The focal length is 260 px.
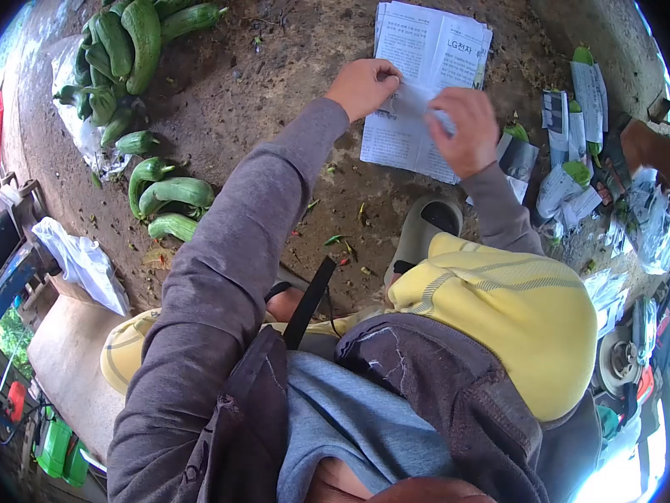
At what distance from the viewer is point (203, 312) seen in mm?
187

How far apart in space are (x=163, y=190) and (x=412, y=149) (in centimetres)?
48.5

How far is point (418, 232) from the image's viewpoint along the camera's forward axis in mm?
443

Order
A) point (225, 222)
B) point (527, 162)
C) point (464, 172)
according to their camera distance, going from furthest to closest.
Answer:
point (527, 162)
point (464, 172)
point (225, 222)

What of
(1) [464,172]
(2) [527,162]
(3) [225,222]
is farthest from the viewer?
(2) [527,162]

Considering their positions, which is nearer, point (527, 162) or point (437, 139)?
point (437, 139)

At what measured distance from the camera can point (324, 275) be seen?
39.7 cm

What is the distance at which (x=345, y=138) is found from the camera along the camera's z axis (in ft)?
1.30

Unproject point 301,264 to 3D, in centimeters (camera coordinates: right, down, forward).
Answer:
(-7.5, 2.9, 57.7)

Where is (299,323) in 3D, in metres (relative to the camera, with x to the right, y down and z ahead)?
(-0.045, 0.091, 0.315)

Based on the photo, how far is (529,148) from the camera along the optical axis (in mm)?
304

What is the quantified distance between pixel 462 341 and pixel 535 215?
458 mm

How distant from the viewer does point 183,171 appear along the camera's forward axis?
1.500ft

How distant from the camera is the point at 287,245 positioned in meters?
0.55

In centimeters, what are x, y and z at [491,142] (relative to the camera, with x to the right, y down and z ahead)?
(18.5, -13.0, 24.4)

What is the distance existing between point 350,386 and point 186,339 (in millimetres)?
132

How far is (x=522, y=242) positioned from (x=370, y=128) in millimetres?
284

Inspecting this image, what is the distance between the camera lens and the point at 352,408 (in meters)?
0.16

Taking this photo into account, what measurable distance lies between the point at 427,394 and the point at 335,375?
0.298 feet

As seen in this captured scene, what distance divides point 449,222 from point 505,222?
0.17 meters

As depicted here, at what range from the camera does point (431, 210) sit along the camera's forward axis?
0.42 meters

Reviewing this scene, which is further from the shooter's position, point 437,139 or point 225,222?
point 437,139
